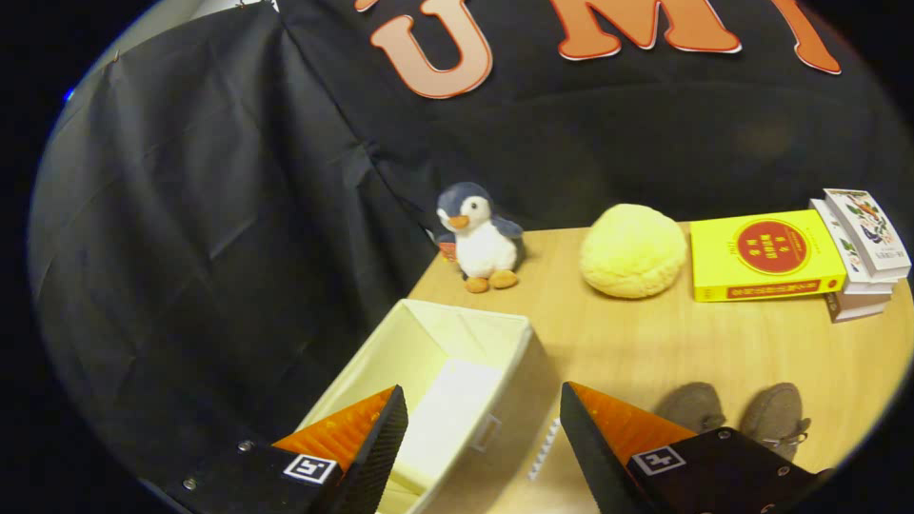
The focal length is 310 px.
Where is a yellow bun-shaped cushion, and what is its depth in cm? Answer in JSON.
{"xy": [634, 247], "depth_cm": 39.2}
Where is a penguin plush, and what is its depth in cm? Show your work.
Position in the image: (490, 248)
Edges: (455, 245), (514, 223)
Size in pixels = √((514 - 455)² + (245 - 223)²) = 63 px
Physical size ≈ 11.7 cm
Distance from the camera = focal length · physical size / size in pixels = 310 · 11.7 / 63 = 57.6 cm
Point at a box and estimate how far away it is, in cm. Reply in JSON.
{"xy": [460, 353], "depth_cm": 42.8}
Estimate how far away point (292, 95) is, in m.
0.705
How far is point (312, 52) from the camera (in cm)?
66.6
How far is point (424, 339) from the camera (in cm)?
42.1
